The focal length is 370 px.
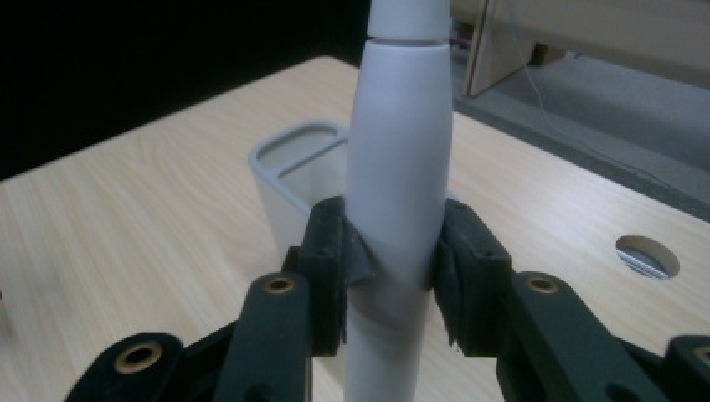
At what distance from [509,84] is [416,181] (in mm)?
2054

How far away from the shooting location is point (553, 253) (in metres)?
0.33

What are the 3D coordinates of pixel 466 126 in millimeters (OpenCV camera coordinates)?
(148, -98, 479)

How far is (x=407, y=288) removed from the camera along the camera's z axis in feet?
0.30

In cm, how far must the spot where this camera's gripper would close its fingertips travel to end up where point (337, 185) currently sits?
20.4

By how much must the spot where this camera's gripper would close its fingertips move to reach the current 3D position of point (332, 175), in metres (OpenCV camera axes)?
(-0.027, -0.028, 0.187)

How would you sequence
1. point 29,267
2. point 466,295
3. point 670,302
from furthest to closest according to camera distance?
point 29,267 > point 670,302 > point 466,295

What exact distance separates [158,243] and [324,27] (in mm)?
1192

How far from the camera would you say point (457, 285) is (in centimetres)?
7.9

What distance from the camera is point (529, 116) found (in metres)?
1.67

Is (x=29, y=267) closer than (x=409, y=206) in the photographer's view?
No

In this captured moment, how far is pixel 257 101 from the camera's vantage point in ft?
1.76

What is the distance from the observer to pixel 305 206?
0.719ft

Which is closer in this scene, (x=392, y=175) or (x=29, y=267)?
(x=392, y=175)

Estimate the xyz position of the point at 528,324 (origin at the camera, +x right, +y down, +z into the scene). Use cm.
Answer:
(2.9, 2.1, 6.0)

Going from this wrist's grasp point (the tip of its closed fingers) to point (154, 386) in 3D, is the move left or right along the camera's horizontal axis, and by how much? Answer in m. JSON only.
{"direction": "left", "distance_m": 0.037}

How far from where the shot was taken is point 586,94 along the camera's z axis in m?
1.80

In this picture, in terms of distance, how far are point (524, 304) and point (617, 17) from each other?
5.256 feet

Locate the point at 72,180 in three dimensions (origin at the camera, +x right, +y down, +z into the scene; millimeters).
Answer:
(-326, -24, 418)

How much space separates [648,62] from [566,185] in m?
1.25

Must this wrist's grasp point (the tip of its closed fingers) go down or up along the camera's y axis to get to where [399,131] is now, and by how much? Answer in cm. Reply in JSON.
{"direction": "up", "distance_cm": 2.1}

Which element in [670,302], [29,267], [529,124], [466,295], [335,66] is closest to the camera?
[466,295]

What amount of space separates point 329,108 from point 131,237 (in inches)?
11.68

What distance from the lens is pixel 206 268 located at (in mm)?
327

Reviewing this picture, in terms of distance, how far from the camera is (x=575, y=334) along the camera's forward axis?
0.06 meters

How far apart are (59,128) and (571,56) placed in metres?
2.42

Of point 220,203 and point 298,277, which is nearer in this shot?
point 298,277
